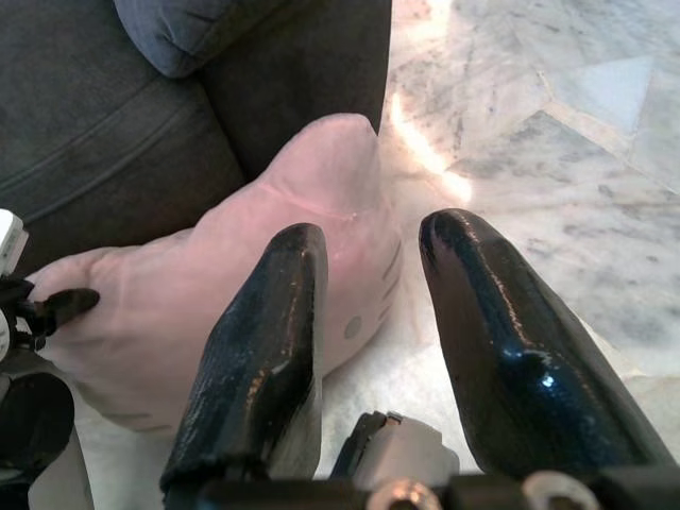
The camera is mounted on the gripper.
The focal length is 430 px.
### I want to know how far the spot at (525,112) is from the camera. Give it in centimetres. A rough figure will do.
90 centimetres

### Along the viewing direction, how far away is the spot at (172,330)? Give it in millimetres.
425 millimetres

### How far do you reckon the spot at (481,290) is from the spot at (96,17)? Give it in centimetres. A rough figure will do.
49 centimetres

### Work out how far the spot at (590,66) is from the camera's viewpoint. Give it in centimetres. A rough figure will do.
95 centimetres

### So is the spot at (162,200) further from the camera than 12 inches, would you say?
yes

